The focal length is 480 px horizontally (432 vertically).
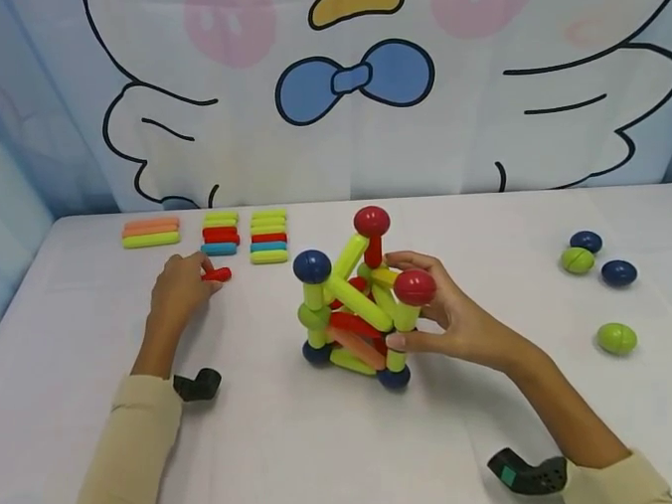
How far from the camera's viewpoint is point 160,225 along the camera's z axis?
72.1 cm

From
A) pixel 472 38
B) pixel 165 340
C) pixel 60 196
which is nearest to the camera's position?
pixel 165 340

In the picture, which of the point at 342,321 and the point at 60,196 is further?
the point at 60,196

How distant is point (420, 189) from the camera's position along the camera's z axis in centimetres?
78.1

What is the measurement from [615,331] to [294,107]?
457 mm

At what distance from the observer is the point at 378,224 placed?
1.580ft

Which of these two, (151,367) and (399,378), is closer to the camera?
(151,367)

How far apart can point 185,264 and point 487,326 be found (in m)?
0.345

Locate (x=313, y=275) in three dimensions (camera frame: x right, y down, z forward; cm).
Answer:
(-2.1, 2.3, 43.5)

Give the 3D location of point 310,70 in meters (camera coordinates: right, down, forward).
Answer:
(-0.031, -0.256, 0.600)

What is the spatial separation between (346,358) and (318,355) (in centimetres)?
3.3

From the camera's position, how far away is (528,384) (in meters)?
0.465

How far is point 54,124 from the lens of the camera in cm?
64.6

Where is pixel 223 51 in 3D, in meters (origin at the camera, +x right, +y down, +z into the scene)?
(-0.137, -0.274, 0.564)

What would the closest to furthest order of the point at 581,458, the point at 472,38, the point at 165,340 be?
the point at 581,458
the point at 165,340
the point at 472,38

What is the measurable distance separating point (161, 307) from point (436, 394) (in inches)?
12.34

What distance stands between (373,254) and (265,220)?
0.263m

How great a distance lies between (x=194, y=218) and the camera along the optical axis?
0.728 m

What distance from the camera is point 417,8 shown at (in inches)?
22.63

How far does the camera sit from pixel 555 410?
446 mm

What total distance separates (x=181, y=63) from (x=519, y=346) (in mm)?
517

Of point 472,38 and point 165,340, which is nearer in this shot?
point 165,340

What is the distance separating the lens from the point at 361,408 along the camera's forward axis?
0.541m
